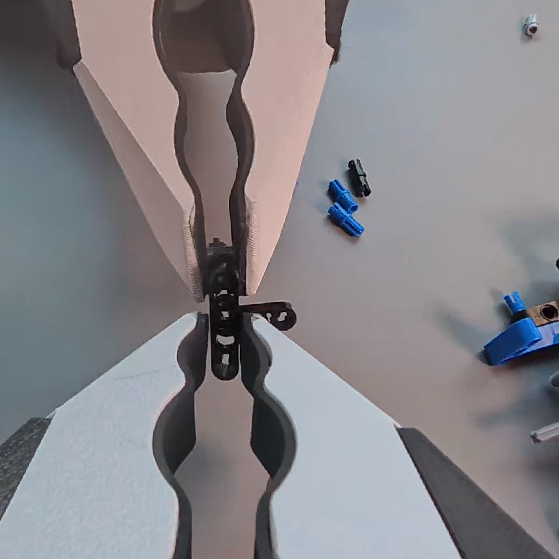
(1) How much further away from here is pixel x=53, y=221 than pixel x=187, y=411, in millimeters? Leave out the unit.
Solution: 105
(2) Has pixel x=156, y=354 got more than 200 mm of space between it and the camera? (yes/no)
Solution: no
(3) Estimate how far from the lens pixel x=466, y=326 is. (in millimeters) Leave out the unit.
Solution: 213
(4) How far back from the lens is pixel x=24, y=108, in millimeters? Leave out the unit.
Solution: 229
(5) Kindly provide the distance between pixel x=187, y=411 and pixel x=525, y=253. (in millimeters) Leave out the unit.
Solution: 180
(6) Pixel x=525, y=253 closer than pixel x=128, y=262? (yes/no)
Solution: no
